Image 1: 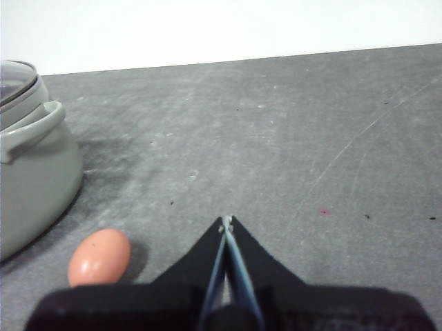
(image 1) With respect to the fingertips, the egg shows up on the left side of the frame.
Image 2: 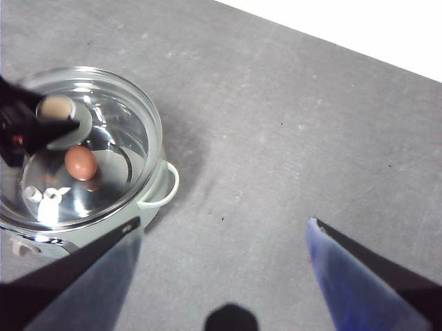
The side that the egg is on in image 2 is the left.
